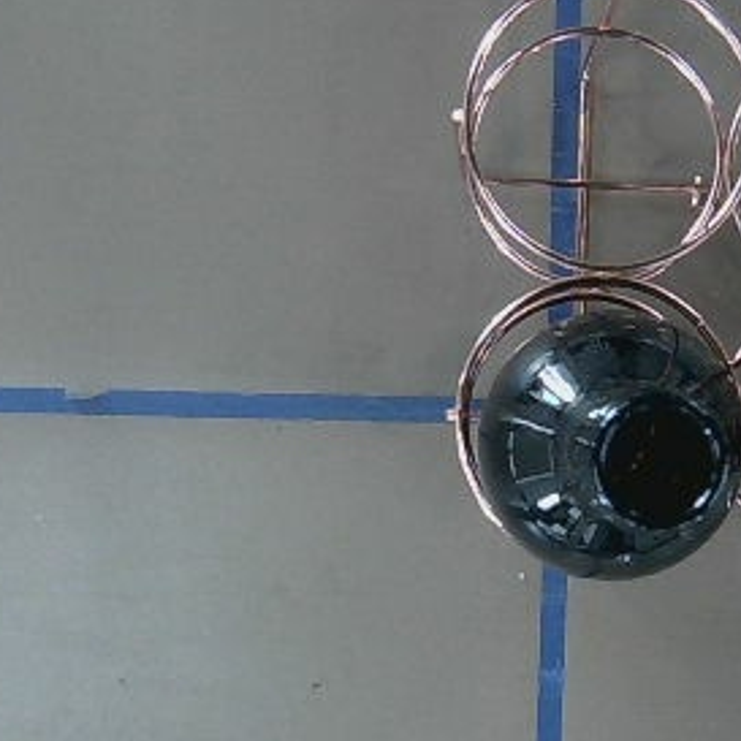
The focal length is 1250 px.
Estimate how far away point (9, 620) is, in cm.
48.8
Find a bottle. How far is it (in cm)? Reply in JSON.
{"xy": [612, 435], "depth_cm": 23.1}
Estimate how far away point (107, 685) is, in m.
0.491
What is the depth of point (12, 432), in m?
0.481
